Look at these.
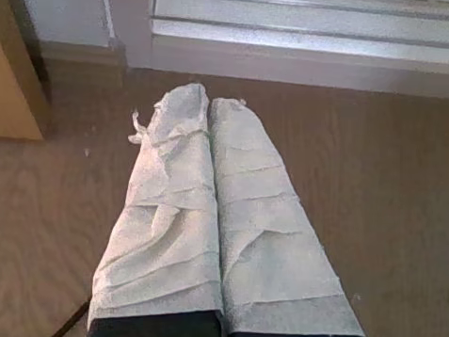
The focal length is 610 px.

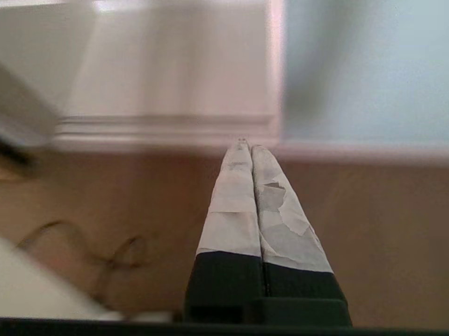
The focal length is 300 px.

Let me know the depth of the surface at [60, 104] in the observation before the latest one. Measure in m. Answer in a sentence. The photo places the surface at [60, 104] in the observation before the latest one at a depth of 0.761 m.
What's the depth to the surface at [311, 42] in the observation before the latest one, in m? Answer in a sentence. Relative to the camera, the surface at [311, 42] in the observation before the latest one sits at a depth of 0.762 m.
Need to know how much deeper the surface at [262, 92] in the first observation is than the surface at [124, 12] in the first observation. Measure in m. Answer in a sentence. The depth gap between the surface at [124, 12] in the first observation and the farther surface at [262, 92] in the first observation is 0.127 m.
